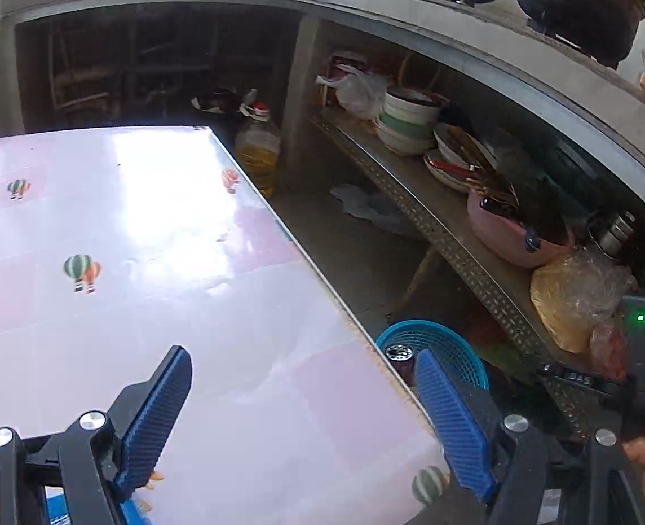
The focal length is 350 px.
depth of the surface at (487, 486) ~6.2 cm
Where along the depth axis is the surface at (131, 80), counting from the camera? ~115.8 cm
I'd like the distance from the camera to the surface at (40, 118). ~97.9 cm
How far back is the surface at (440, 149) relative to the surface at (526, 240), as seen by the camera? ~31.3 cm
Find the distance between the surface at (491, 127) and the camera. ~96.0 cm
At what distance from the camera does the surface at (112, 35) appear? ~102.0 cm
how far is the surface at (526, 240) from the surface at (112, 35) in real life ~159.2 cm
